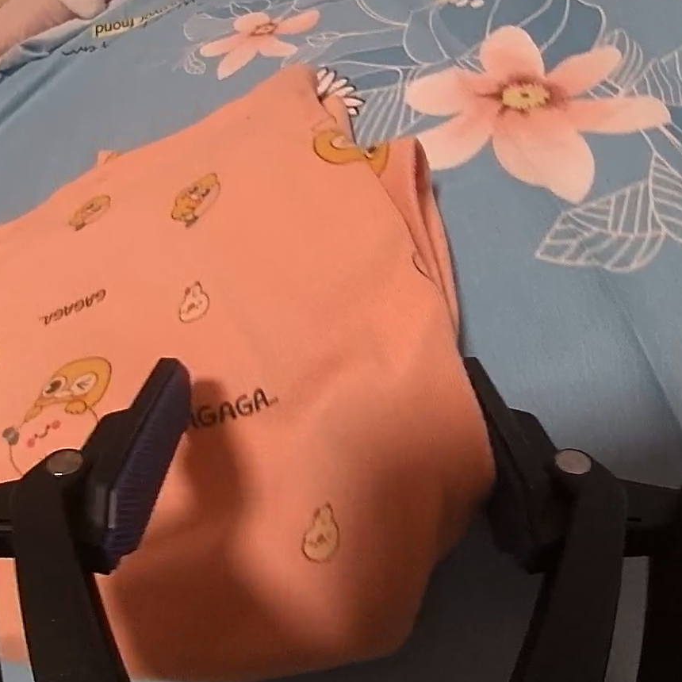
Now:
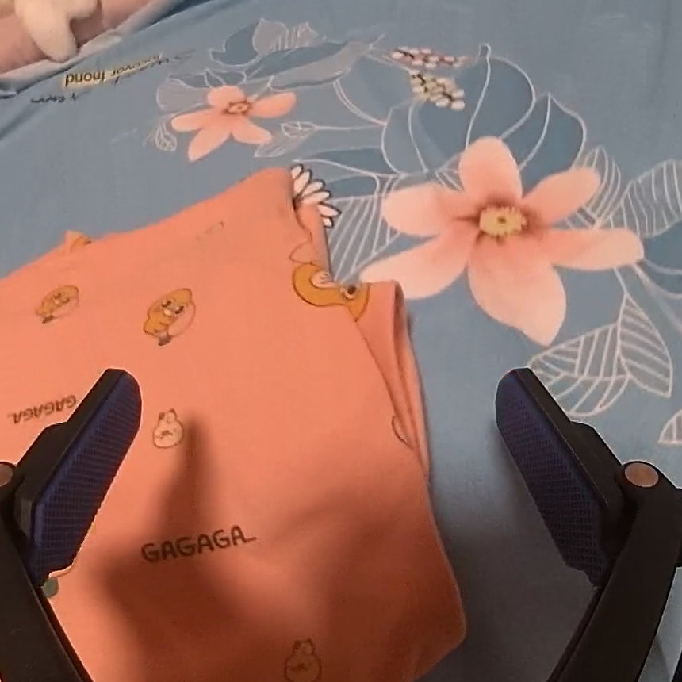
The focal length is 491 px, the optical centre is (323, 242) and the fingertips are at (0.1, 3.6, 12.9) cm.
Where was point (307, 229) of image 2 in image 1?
[331, 114]
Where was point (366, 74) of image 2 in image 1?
out of view
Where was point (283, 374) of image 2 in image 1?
[305, 229]
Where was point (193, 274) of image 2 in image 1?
[219, 160]
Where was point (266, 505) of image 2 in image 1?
[287, 356]
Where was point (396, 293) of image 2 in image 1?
[417, 149]
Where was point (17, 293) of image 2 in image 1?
[51, 213]
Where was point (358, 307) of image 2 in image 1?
[378, 164]
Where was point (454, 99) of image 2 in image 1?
out of view
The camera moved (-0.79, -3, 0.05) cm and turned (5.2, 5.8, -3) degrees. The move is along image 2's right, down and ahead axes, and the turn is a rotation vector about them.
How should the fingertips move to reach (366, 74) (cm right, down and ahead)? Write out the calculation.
In image 1: out of view, so can't triangulate
Estimated depth ≈ 30.9 cm
Right of the camera ≈ 2.9 cm
Down from the camera ≈ -11.0 cm
From the fingertips = (right, down, depth) − fingertips = (2.9, -11.0, 30.9) − (0.1, 3.6, 12.9) = (2.8, -14.6, 18.0) cm
Would the fingertips close on that exact spot? no
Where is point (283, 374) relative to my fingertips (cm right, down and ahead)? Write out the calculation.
In image 1: (305, 229)
Lens distortion: small
Corrected for the turn = (305, 229) rotated by (-5.2, -5.8, 3) degrees = (254, 271)
Shift in y = 271 − 374 = -103 px
Pixels from centre = 271 − 242 = 29 px
Depth = (focal length × move down − pixels from centre × move ahead) ÷ shift = (491 × (-3) − 29 × 0.05) ÷ (-103) = (-1473 − 1.45) ÷ (-103) = -1474.45 ÷ (-103) = 14.3 cm
Right of the camera = (x − centre x) × depth ÷ focal length = (283 − 323) × 14.3 ÷ 491 = -1.2 cm
Down from the camera = (y − centre y) × depth ÷ focal length = (374 − 242) × 14.3 ÷ 491 = 3.8 cm
From the fingertips = (right, down, depth) − fingertips = (-1.2, 3.8, 14.3) − (0.1, 3.6, 12.9) = (-1.3, 0.2, 1.4) cm
Would the fingertips close on that exact spot? maybe
